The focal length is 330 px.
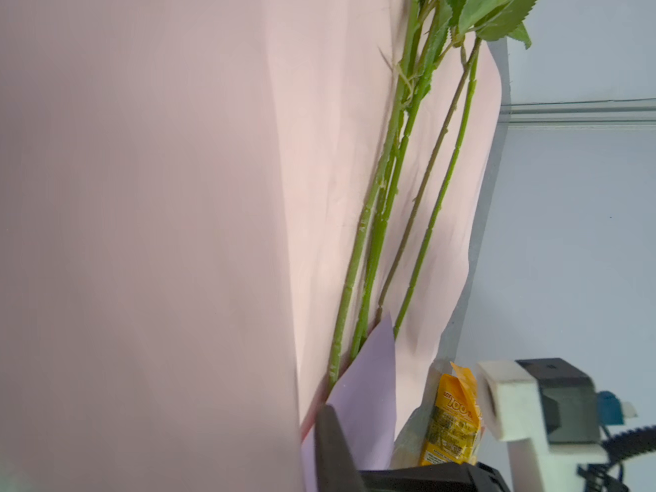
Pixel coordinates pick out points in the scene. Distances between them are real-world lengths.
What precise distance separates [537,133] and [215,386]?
2.539ft

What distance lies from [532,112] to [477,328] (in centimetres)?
41.7

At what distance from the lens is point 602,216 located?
64.6cm

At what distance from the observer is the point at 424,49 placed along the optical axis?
0.227m

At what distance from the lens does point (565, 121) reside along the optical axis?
0.696m

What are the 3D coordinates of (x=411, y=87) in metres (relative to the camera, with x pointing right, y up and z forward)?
(0.055, 0.099, 0.228)

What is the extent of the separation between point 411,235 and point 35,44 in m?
0.282

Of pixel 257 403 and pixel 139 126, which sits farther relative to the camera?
pixel 257 403

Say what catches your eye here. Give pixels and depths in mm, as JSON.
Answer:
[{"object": "orange snack packet", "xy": [451, 423], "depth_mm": 533}]

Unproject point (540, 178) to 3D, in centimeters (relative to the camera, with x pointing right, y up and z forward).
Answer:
(40.5, 12.3, 68.3)

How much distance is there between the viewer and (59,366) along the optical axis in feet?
0.292

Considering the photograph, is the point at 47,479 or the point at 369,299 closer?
the point at 47,479

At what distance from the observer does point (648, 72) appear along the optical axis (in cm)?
58.2

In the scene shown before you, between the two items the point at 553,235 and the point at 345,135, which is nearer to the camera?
the point at 345,135

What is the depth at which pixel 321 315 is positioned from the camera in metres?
0.204

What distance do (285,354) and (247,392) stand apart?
28 millimetres

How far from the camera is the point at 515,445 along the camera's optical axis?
0.612 feet

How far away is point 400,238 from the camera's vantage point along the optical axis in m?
0.293
